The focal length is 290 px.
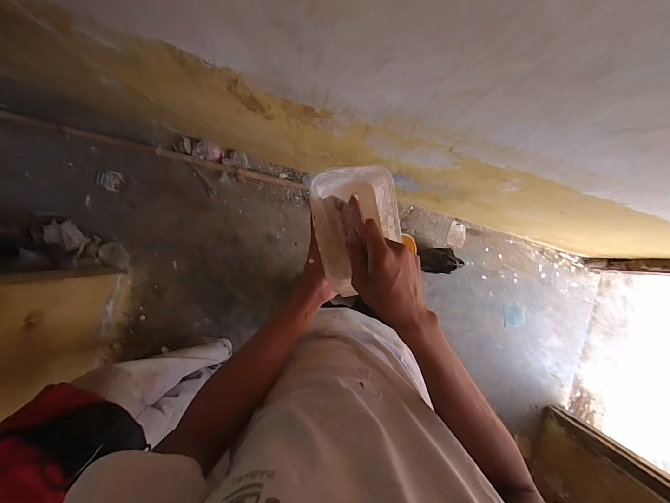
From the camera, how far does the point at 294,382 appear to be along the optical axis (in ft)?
1.25

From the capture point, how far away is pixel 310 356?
1.387 ft

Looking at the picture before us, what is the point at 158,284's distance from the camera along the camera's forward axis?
1.40 m

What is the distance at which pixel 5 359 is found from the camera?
0.89 m

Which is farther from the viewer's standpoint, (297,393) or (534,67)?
(534,67)

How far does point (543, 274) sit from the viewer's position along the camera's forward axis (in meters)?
1.46

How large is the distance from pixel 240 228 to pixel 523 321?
1526 mm

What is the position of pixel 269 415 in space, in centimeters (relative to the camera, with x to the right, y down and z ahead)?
(-7.6, 19.2, 33.7)

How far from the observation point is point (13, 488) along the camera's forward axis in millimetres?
463

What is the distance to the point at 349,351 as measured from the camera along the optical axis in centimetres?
42.9

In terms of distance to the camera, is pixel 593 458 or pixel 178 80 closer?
pixel 178 80

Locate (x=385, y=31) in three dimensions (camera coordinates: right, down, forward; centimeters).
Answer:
(8.3, -35.9, 47.0)

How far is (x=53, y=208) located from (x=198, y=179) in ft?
2.18

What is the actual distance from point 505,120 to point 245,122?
0.80 meters

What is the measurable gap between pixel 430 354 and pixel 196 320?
54.29 inches

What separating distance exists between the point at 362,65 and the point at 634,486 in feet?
5.74

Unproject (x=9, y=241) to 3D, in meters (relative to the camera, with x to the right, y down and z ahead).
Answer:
(-1.421, -0.044, 1.253)

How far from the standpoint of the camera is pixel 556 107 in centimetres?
51.6

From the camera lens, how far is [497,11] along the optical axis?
38.3cm

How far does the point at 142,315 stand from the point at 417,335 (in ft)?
4.82

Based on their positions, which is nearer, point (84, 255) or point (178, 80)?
point (178, 80)

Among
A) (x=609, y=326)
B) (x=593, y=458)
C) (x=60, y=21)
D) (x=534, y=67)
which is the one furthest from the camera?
(x=609, y=326)

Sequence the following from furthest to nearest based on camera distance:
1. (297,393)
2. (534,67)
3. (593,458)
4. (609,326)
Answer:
(609,326)
(593,458)
(534,67)
(297,393)
